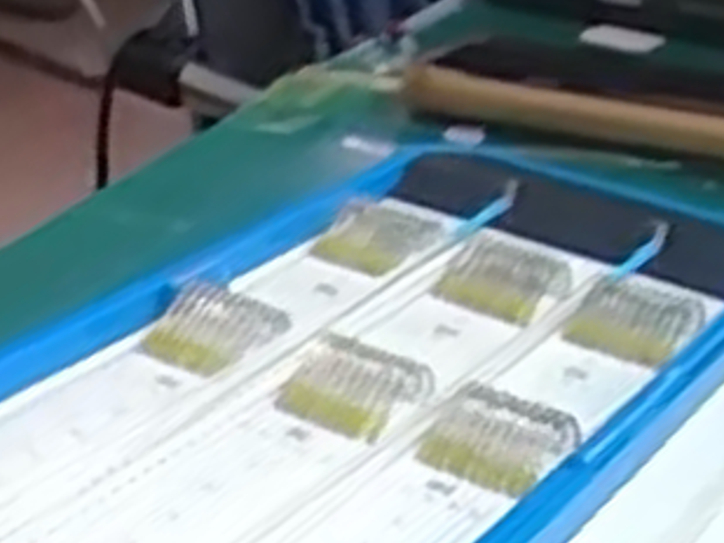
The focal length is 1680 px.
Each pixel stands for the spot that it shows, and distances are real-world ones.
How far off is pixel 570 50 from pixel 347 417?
0.330 m

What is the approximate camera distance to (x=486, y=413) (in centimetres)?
27.3

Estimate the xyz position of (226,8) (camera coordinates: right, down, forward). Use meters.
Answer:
(-0.069, -0.134, 0.853)

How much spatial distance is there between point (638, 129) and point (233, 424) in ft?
0.626

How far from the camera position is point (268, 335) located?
0.954 ft

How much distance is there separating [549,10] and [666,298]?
27.4 centimetres

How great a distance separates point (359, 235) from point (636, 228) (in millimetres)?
60

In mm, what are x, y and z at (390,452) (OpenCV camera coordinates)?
(4, 28, 263)

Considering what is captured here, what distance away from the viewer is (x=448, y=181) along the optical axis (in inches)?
14.58

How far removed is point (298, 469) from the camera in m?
0.259

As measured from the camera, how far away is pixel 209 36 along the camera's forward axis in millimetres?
843

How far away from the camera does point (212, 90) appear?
0.823 meters

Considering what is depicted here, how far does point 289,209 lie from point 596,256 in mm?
64

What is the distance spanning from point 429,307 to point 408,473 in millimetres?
65

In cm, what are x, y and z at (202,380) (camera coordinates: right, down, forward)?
(-2.7, 1.8, 28.0)

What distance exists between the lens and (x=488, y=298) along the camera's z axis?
32.2 centimetres

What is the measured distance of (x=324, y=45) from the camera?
0.925 metres

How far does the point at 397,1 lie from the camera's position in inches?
37.65
